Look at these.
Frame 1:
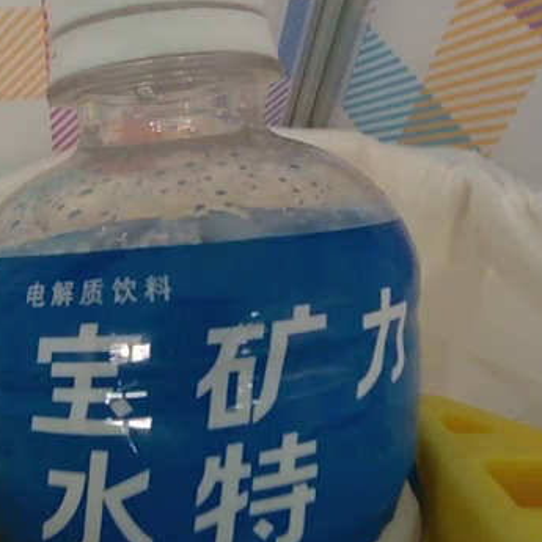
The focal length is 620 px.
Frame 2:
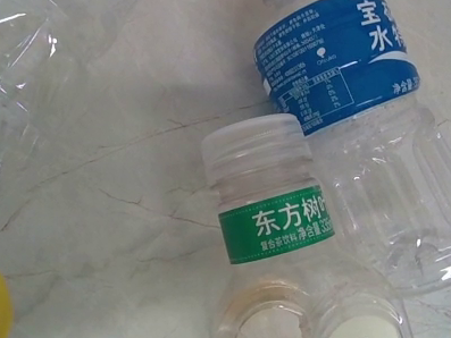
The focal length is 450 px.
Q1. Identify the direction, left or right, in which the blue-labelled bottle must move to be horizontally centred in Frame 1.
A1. Right.

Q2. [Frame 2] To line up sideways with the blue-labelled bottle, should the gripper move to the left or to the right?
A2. Right.

